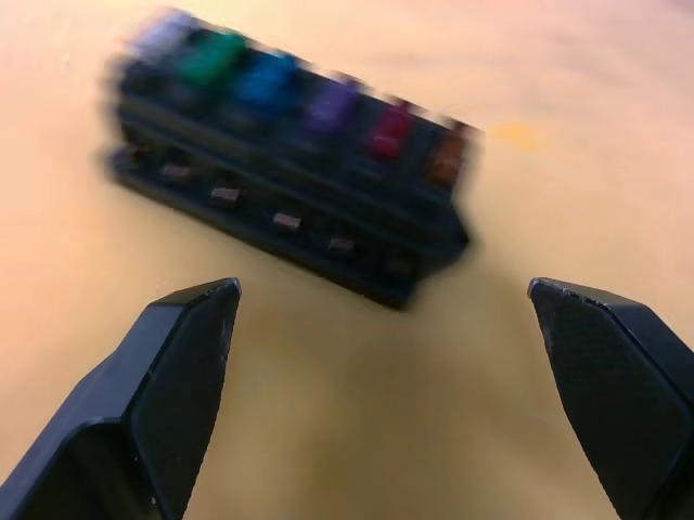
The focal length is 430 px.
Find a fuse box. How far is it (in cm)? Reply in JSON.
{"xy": [287, 205], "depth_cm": 12.3}
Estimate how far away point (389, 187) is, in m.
0.11
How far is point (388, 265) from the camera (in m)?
0.12
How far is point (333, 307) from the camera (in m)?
0.13
